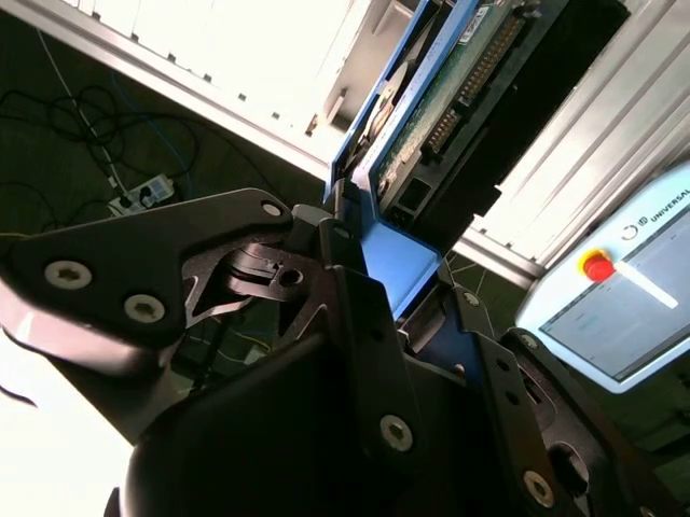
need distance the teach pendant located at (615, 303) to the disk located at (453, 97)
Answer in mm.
Around 506mm
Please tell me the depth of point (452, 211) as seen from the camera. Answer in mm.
Around 130mm
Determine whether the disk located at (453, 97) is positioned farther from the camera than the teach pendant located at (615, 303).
No
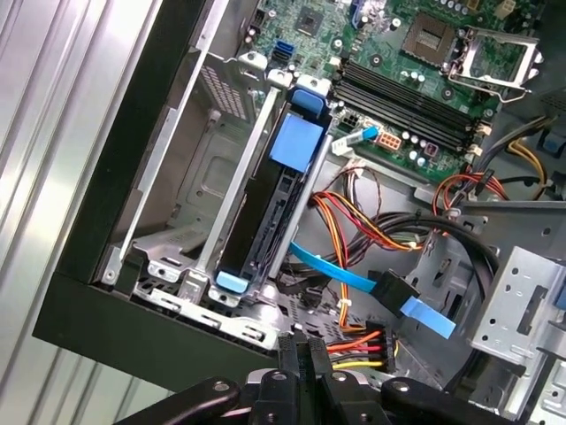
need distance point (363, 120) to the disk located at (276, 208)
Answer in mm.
Around 178mm
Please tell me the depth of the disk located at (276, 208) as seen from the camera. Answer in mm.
Around 196mm
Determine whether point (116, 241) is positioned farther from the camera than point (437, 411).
Yes
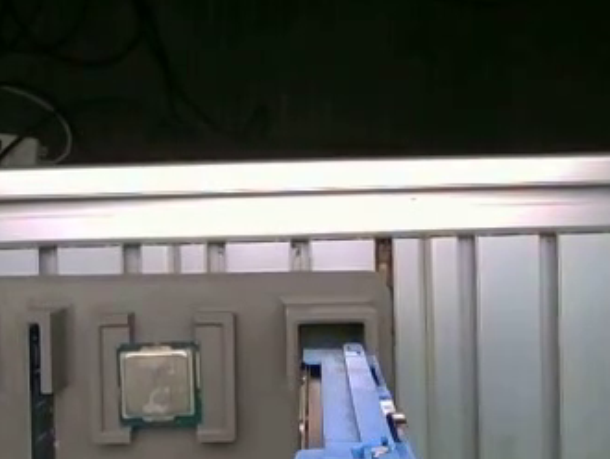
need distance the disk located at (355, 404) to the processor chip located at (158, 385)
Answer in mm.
Around 163mm
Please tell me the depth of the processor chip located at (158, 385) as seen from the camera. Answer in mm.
Around 328mm
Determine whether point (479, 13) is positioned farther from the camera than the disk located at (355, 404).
Yes
